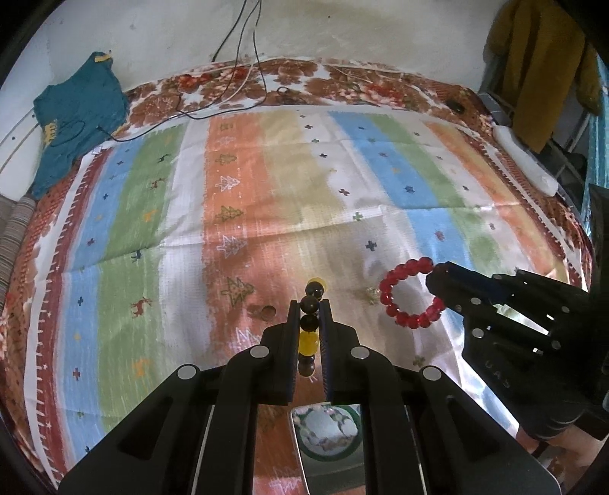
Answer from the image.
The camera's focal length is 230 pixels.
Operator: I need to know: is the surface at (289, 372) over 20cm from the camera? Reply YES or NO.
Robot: NO.
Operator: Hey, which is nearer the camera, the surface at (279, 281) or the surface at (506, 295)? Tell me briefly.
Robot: That's the surface at (506, 295).
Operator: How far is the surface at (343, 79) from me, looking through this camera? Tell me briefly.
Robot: 67.6cm from the camera.
